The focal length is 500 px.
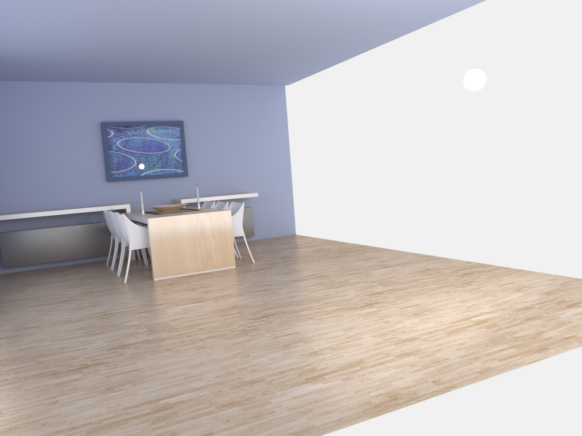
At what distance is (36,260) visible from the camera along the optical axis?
726cm

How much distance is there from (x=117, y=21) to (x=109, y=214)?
2490mm

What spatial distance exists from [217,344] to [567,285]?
294 cm

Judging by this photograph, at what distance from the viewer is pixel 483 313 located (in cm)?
363

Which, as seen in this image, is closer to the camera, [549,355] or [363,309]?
[549,355]

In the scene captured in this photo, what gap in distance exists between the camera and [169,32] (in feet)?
17.6

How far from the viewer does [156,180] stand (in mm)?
8061

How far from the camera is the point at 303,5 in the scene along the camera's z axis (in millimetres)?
4820

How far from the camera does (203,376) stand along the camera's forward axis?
2837mm

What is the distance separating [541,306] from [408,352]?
136cm

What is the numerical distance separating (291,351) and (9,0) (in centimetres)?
365

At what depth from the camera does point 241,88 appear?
8.65 meters

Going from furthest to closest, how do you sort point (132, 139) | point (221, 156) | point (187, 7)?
point (221, 156) → point (132, 139) → point (187, 7)

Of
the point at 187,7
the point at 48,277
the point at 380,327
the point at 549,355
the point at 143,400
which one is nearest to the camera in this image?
the point at 143,400

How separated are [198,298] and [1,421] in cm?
237

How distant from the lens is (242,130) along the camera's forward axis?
28.5ft

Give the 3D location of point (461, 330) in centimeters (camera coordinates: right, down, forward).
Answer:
(111, 73, 329)

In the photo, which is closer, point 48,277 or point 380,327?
point 380,327

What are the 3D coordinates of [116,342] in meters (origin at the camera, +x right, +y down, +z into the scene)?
(-1.24, 0.88, 3.59)

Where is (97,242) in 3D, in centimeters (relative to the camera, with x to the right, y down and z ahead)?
(-293, 37, 763)

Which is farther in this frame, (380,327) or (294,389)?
(380,327)

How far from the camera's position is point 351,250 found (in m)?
6.91

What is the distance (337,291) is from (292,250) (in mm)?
2738
